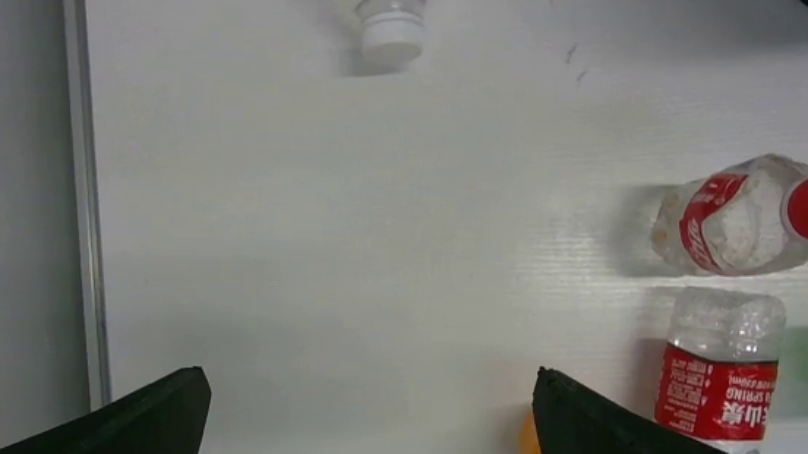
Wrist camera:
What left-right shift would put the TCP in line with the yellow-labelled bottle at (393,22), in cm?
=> 1.1 right
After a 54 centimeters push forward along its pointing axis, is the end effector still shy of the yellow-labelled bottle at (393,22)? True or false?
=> false
